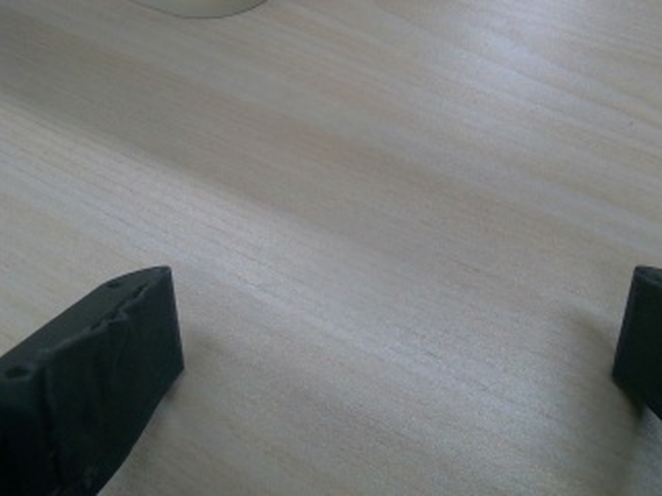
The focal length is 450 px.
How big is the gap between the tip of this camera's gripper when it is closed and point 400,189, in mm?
26

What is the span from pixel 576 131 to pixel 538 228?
3.8cm

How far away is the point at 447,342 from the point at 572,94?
3.56 inches

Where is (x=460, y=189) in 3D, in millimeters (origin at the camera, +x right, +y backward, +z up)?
(35, -120, 16)

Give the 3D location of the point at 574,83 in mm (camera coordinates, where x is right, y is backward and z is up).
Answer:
(77, -137, 52)

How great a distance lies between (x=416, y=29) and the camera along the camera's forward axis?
150 mm

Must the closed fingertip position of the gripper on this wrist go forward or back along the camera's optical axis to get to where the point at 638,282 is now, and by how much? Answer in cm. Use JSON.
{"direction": "back", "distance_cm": 3.4}

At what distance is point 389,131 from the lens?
130 mm

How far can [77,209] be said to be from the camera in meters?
0.124

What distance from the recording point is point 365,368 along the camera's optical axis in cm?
10.3

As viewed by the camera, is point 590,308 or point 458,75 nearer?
point 590,308

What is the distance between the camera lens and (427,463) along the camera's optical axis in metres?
0.093

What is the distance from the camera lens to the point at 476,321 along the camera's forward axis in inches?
4.18

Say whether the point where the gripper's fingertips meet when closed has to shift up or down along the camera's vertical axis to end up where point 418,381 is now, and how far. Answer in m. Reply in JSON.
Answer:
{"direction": "down", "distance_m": 0.022}

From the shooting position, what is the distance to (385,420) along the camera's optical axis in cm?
9.7

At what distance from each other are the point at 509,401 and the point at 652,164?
8.3cm

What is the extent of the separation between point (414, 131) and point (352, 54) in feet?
0.119

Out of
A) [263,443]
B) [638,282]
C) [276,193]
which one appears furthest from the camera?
[276,193]

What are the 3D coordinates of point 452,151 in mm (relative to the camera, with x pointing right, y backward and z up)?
(35, -127, 27)

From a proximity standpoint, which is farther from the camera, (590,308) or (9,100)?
(9,100)

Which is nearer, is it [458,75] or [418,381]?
[418,381]

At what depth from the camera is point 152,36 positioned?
0.148 m

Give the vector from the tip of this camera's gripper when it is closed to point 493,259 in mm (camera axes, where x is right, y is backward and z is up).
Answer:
(27, -1, 6)

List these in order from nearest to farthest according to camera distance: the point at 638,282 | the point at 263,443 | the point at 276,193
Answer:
the point at 638,282 < the point at 263,443 < the point at 276,193

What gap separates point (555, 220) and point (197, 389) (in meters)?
0.099

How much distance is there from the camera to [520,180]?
122 millimetres
